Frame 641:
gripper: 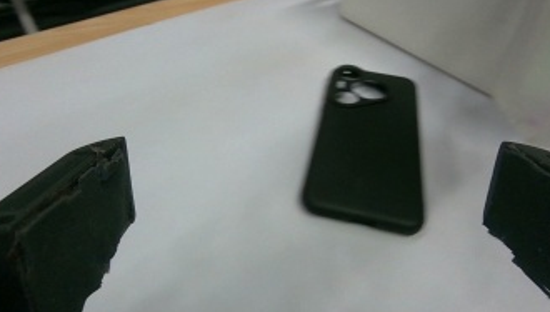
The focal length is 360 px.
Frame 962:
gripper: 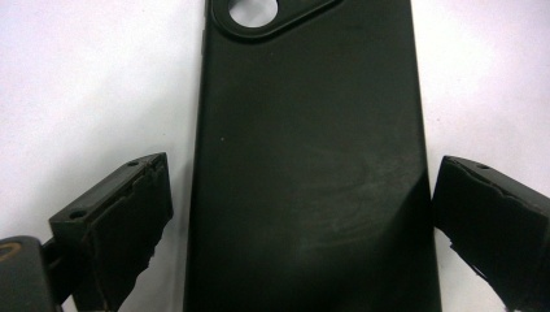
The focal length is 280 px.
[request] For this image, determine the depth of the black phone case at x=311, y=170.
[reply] 90 mm
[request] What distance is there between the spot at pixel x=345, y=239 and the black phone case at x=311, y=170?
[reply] 24 mm
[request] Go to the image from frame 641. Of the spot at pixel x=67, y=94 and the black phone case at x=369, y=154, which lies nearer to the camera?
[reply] The black phone case at x=369, y=154
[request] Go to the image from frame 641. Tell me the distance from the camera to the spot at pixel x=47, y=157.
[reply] 255 mm
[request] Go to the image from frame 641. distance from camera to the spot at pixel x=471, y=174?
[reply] 259 mm
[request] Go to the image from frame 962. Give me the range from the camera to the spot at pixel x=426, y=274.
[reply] 86 mm
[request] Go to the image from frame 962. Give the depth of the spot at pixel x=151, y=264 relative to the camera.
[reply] 93 mm
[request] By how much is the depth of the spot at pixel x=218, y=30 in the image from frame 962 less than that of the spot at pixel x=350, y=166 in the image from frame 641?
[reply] 148 mm
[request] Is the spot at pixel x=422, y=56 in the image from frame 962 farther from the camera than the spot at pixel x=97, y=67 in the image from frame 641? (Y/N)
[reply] N
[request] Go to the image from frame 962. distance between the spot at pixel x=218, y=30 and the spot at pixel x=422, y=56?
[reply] 78 mm
